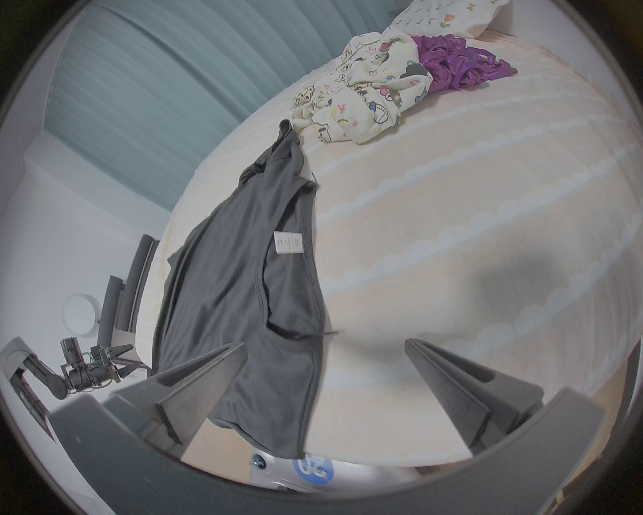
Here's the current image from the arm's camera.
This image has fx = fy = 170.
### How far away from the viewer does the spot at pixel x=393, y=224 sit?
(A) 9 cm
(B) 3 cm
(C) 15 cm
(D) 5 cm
C

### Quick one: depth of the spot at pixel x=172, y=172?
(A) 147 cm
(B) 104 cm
A

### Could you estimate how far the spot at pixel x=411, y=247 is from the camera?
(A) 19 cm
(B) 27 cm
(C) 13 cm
C

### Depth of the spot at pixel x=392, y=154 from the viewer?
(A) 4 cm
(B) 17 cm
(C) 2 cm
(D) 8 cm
B

